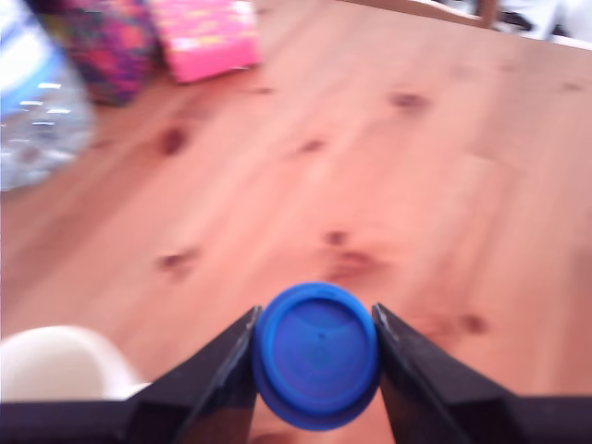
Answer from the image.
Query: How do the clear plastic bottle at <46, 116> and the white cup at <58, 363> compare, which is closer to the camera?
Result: The white cup sits closer.
